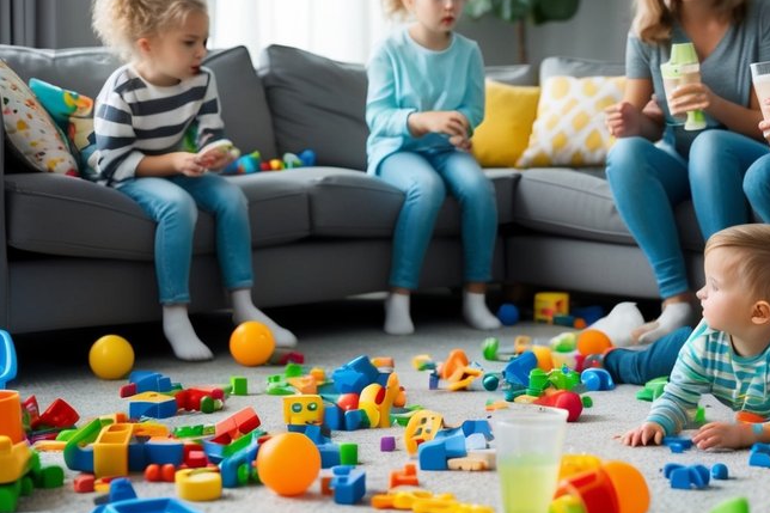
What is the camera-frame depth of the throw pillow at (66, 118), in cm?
319.9
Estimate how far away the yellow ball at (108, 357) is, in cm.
273.2
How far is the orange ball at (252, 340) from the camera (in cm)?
289.5
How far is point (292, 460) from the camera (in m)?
1.77
